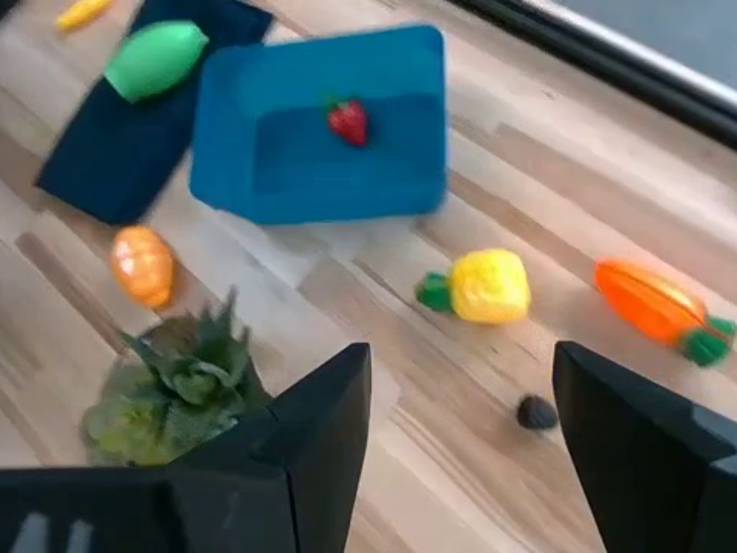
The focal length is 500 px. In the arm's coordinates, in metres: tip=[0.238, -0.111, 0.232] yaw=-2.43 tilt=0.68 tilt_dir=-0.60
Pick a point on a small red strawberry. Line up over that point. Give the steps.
Small red strawberry: pixel (347, 115)
Spot straight below the gripper: (511, 406)
Error right in the image ≈ -0.112 m
Error up in the image ≈ 0.218 m
Image right, in the arm's axes = (cos(yaw), sin(yaw)) = (cos(-2.43), sin(-2.43)) = (-0.757, -0.653)
Image up, in the arm's axes = (-sin(yaw), cos(yaw)) = (0.653, -0.757)
Move = error right · image right + error up · image up = -0.112 · (-0.757, -0.653) + 0.218 · (0.653, -0.757) = (0.227, -0.092) m
Goal = tip + move = (0.238, -0.111) + (0.227, -0.092) = (0.465, -0.203) m
Distance to move = √(0.227² + (-0.092)²) = 0.245 m
Lined up before the move (within 0.02 m)? 0.245 ≥ 0.02, so no
